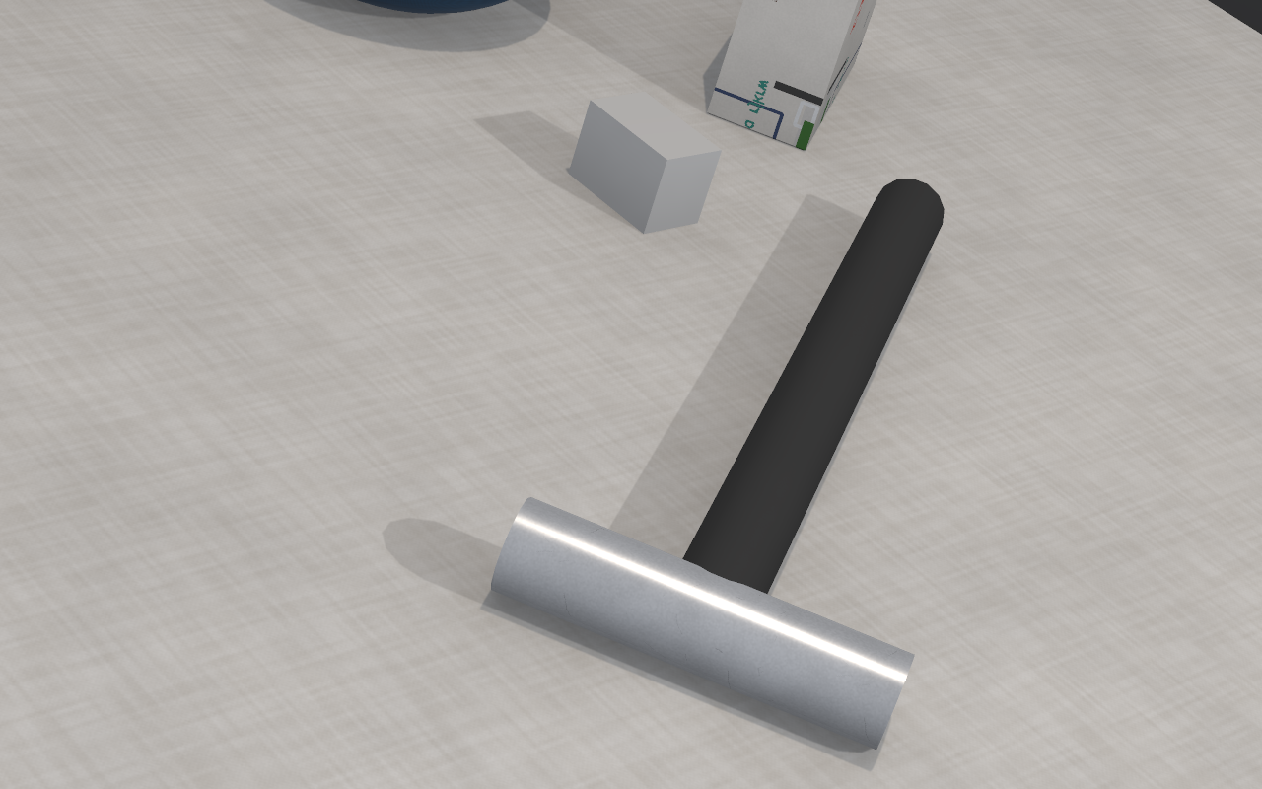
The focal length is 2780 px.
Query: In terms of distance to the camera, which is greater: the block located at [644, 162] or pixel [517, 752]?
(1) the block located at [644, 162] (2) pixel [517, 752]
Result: 1
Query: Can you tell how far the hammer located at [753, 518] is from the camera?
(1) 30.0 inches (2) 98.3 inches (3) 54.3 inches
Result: 1
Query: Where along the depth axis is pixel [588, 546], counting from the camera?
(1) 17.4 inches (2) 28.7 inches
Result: 2
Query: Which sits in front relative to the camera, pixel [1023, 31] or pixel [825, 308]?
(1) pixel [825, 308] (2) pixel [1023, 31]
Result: 1
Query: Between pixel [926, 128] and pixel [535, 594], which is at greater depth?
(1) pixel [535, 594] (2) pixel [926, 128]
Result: 2
